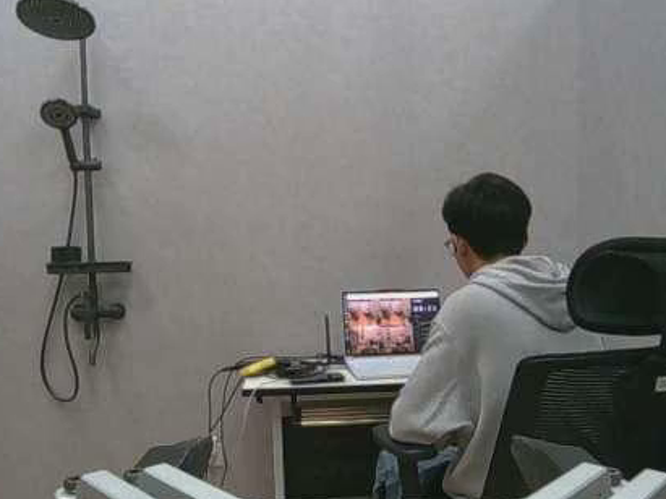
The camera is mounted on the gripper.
Which is closer: point (x=388, y=397), point (x=89, y=371)?
1: point (x=388, y=397) 2: point (x=89, y=371)
Answer: 1: point (x=388, y=397)
Depth to point (x=245, y=190), please.
1: 22.3 ft 2: 13.0 ft 3: 7.6 ft 4: 4.4 ft
Answer: 3: 7.6 ft
How far away from the viewer does point (x=268, y=190) sit?
1: 11.6 ft 2: 17.6 ft 3: 26.8 ft 4: 7.6 ft
Answer: 4: 7.6 ft
how far away is point (x=506, y=115) from the camera in this shot
1: 15.3 ft 2: 7.8 ft
Answer: 2: 7.8 ft
Please report the distance between the lens and point (x=70, y=196).
1: 10.7 ft 2: 7.5 ft
Answer: 2: 7.5 ft
Now find how far point (x=245, y=190) is from point (x=268, y=190).
1: 0.1 ft 2: 0.3 ft
Answer: 2: 0.3 ft
